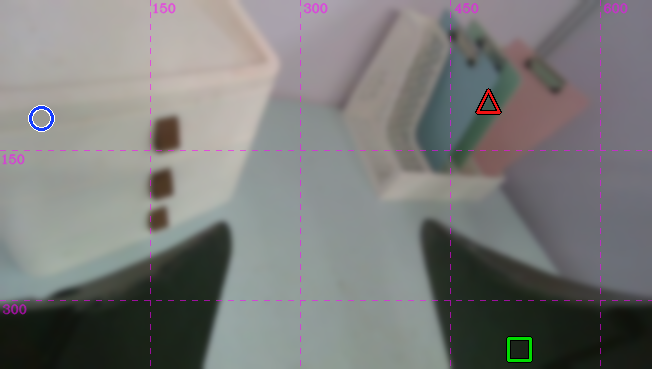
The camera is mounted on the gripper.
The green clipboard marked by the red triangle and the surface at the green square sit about 62 cm from each other.
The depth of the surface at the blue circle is 22 cm.
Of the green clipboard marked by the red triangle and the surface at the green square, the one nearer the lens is the surface at the green square.
